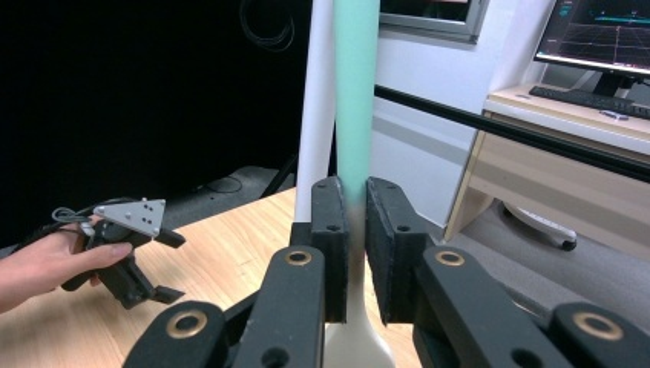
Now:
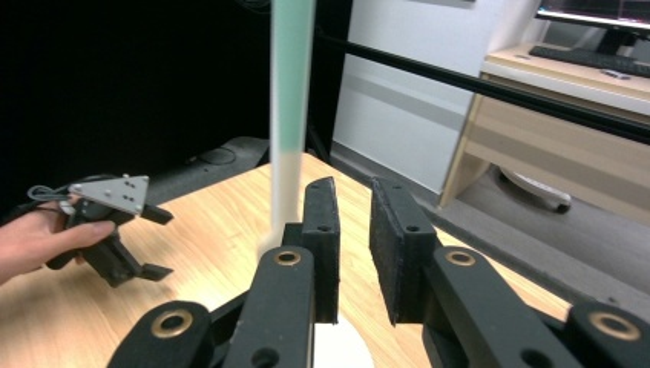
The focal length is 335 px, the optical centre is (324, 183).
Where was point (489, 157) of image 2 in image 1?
[493, 191]
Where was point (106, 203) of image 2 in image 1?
[126, 224]
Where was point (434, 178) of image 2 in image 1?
[439, 212]
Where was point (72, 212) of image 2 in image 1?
[92, 233]
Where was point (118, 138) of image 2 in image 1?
[129, 165]
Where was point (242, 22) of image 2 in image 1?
[255, 58]
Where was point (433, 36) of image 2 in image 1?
[436, 75]
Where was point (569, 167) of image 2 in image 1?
[573, 204]
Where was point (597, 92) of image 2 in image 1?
[597, 131]
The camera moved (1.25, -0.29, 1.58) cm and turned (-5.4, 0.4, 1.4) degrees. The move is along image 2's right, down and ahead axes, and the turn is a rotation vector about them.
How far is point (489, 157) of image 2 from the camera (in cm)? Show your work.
In image 1: (493, 191)
Lens distortion: small
Without the rotation = (493, 191) rotated by (5.4, -0.4, -1.4) degrees = (490, 155)
Disparity in y = 155 - 157 = -2 px, too small to triangulate
Estimated depth ~ 147.2 cm
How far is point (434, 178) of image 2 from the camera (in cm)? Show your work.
In image 1: (439, 212)
Lens distortion: small
Without the rotation = (439, 212) rotated by (5.4, -0.4, -1.4) degrees = (436, 178)
Disparity in x = 436 - 434 = 2 px, too small to triangulate
Estimated depth ~ 169.0 cm
